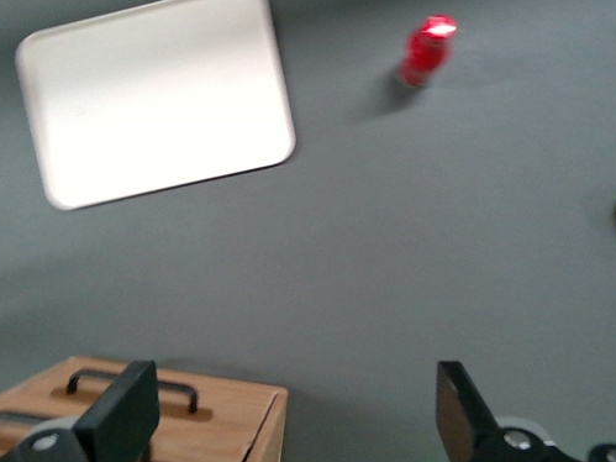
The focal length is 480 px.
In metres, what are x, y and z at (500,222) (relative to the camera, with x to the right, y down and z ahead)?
(0.279, -0.012, 0.681)

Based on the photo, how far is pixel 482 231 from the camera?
68.5 centimetres

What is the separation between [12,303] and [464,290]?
2.270 ft

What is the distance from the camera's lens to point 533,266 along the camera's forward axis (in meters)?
0.68

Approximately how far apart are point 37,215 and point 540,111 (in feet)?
2.52

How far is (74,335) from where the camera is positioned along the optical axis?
751mm

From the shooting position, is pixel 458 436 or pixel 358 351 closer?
pixel 458 436

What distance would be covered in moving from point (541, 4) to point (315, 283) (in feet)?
1.71

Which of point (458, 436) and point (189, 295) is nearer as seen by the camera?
point (458, 436)

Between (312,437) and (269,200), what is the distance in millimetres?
363

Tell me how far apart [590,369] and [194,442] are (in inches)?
21.95

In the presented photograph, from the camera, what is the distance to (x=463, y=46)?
66.6 cm

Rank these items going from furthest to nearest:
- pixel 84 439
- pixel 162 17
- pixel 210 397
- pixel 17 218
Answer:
pixel 17 218, pixel 162 17, pixel 210 397, pixel 84 439

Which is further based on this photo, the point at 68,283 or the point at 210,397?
the point at 68,283

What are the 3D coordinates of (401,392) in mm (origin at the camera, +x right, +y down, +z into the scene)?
(139, 239, 713)

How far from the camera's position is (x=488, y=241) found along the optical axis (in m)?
0.69

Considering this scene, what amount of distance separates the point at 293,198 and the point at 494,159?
29.8 cm

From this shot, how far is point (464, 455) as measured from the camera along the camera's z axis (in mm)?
110

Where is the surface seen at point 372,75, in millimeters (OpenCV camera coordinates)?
(94, -226, 681)

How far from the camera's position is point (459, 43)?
0.67 meters

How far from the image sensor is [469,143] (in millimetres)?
677

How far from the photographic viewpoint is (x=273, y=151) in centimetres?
70.0

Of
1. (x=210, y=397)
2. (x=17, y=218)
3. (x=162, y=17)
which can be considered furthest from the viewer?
(x=17, y=218)
